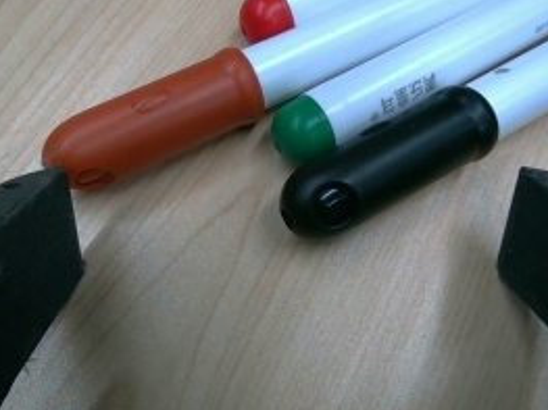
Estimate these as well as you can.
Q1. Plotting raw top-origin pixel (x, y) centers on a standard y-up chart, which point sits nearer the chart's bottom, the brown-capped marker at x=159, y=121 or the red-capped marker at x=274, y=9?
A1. The red-capped marker.

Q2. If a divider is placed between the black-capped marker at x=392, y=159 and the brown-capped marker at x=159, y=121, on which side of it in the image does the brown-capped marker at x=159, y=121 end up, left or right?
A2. Left.

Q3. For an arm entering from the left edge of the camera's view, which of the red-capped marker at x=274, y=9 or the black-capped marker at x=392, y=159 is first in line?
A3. The red-capped marker.

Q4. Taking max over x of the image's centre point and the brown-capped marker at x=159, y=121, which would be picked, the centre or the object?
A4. The centre.

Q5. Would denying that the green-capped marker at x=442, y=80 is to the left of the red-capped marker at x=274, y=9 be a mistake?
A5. No.

